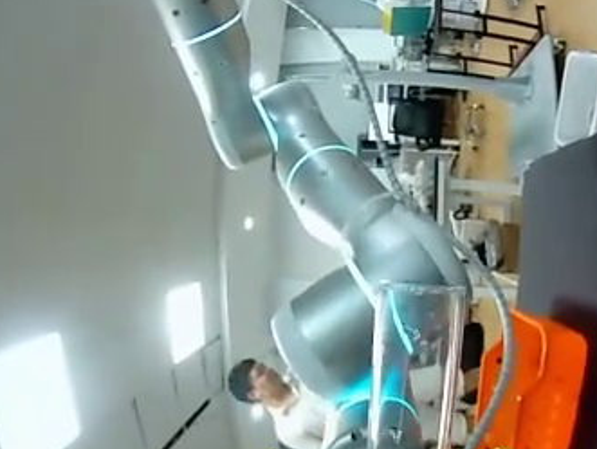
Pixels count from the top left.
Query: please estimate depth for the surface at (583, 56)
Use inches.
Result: 41.9 inches
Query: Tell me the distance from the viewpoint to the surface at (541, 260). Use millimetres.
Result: 476 millimetres
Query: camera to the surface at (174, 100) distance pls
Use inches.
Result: 118.1 inches
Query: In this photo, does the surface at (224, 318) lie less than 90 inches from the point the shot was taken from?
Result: no
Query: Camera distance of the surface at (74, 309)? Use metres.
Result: 1.883 metres
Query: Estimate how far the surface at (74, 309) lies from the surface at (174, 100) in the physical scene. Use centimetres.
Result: 185.0 centimetres
